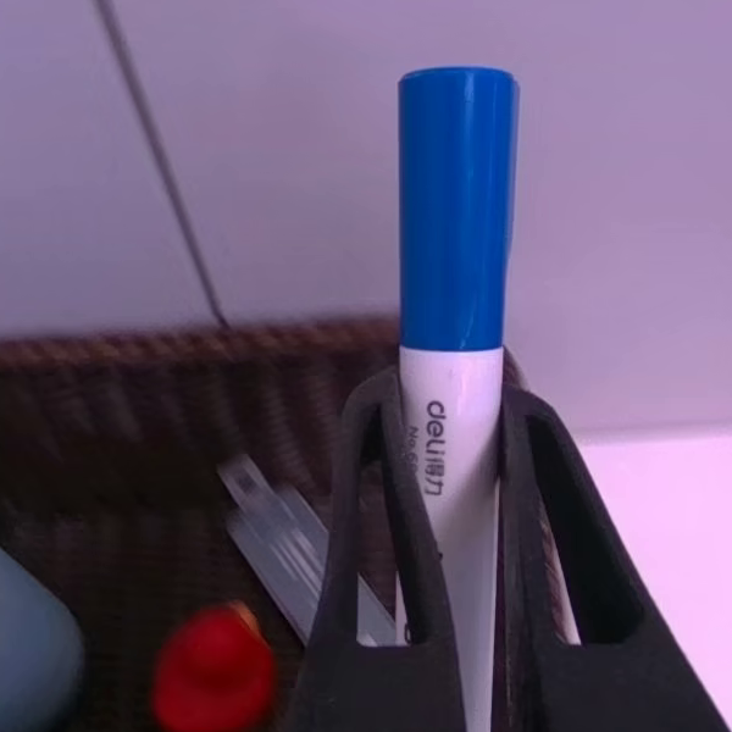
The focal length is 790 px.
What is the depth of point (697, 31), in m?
0.228
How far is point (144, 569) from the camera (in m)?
0.367
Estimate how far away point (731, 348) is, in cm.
34.5
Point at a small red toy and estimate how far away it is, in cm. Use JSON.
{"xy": [214, 685], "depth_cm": 31.5}
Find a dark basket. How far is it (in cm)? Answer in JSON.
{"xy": [72, 434], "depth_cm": 34.2}
